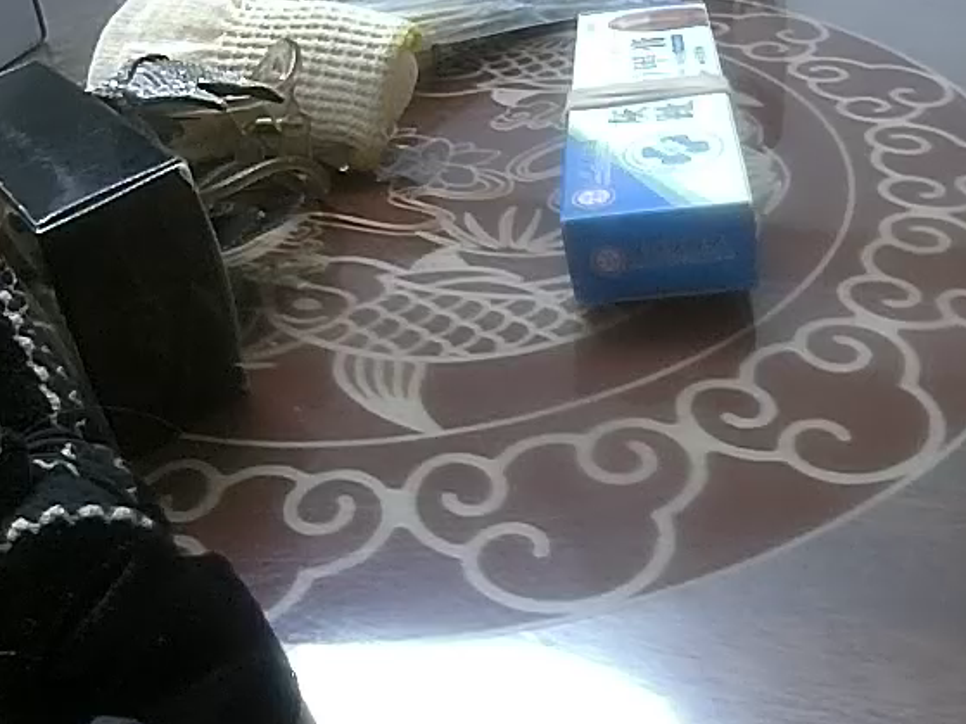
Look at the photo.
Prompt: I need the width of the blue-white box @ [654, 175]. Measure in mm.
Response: 47 mm.

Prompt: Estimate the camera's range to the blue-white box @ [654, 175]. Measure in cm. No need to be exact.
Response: 27 cm.

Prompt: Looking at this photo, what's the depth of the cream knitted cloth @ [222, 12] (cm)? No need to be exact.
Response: 33 cm.

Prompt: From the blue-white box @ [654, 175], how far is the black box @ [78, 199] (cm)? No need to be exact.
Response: 14 cm.

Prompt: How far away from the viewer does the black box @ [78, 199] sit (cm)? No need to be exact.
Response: 21 cm.

